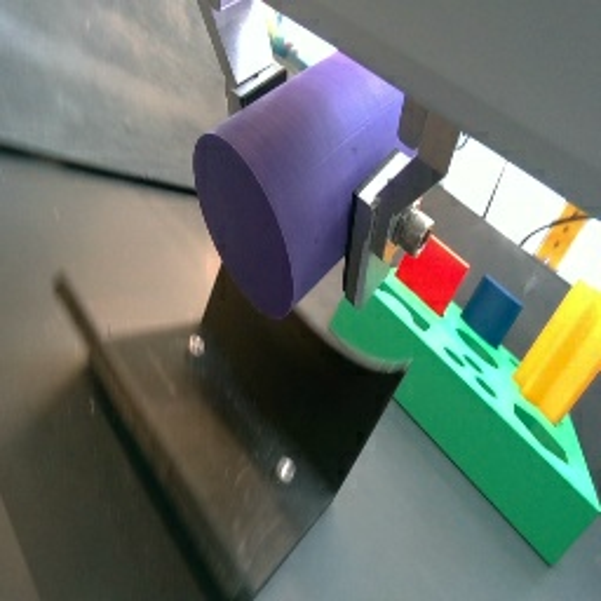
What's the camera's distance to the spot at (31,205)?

244 millimetres

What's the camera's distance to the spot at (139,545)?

136 millimetres

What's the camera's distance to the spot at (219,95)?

473 millimetres

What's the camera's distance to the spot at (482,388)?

328 millimetres

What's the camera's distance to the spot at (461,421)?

304 millimetres

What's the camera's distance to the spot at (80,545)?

126 millimetres

